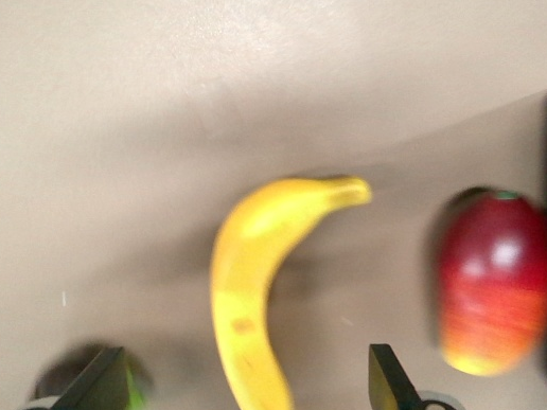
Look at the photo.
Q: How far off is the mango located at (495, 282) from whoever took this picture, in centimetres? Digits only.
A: 22.4
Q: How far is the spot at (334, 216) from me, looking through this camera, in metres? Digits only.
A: 0.264
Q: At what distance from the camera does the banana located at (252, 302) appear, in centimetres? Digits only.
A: 24.3
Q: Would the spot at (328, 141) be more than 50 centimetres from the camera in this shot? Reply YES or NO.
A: NO
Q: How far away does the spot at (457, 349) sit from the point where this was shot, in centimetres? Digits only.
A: 25.5
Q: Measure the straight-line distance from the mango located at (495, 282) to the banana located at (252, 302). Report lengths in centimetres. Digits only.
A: 13.6
